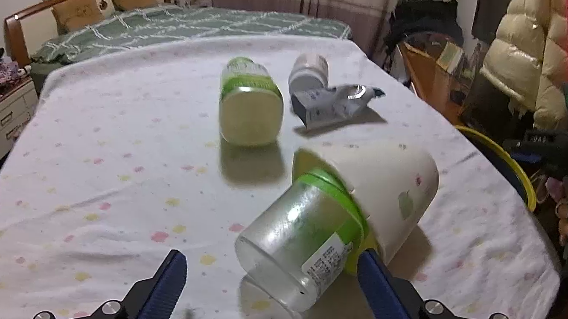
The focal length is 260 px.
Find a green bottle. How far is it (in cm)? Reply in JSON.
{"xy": [252, 103], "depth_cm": 19.2}
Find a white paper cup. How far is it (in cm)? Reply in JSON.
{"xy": [391, 197], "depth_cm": 12.9}
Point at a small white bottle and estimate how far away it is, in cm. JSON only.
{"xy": [310, 73], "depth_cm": 26.6}
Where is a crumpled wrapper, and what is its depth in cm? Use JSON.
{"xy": [335, 101], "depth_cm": 26.2}
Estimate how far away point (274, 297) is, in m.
0.135
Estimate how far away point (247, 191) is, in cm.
19.2
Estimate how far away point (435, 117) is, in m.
0.329
